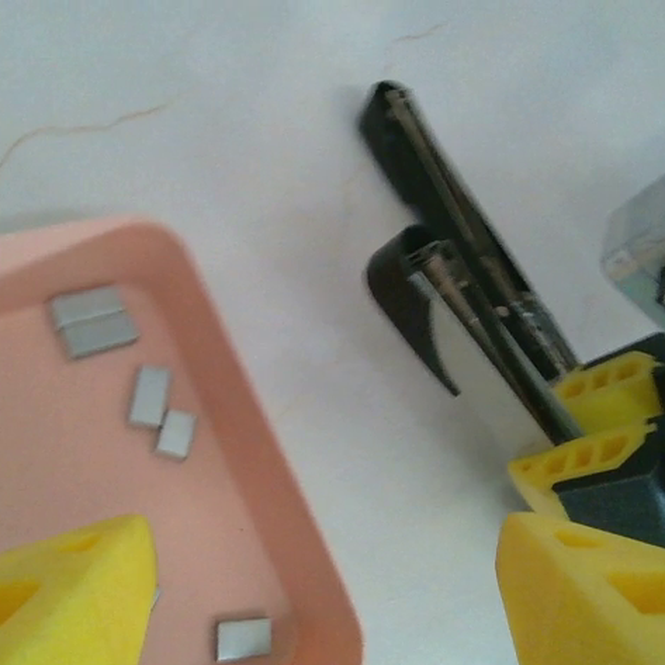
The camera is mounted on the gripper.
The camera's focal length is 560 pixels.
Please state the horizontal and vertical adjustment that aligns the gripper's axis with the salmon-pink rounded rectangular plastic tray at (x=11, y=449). Left 11.1 cm, then down 4.9 cm.
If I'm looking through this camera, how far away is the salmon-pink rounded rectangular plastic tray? 19.6 cm.
